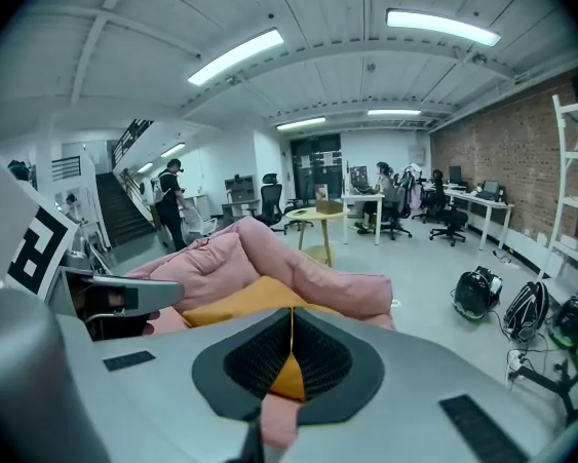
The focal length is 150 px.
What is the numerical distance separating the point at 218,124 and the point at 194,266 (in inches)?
164.17

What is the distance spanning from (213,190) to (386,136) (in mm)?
5345

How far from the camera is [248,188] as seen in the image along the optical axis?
3.541 metres

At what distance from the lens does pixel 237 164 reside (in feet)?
11.549

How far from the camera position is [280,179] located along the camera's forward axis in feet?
14.787

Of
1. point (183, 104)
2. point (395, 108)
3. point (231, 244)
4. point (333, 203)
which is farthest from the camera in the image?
point (395, 108)

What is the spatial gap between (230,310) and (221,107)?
3.815 m

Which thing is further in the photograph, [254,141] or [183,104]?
[254,141]

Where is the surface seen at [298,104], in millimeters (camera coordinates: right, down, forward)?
(197, -2897, 2960)

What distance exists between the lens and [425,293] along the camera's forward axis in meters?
1.079

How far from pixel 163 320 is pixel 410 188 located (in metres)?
2.888

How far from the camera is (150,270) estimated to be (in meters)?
0.307

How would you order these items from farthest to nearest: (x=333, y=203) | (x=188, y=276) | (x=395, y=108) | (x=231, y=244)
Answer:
(x=395, y=108), (x=333, y=203), (x=231, y=244), (x=188, y=276)

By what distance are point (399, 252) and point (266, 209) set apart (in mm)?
2119

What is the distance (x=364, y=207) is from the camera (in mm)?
2452

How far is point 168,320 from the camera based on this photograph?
0.237 metres

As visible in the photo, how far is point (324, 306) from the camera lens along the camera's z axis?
57.9cm

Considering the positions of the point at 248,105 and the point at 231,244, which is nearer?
the point at 231,244

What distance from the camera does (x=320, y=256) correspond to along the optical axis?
146.0cm

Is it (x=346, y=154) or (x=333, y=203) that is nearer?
(x=333, y=203)

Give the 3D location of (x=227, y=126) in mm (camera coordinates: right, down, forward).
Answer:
(-1538, -2602, 3310)

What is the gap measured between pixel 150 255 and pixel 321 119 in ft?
14.847

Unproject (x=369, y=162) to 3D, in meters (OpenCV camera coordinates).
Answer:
(2.475, -2.143, 4.278)
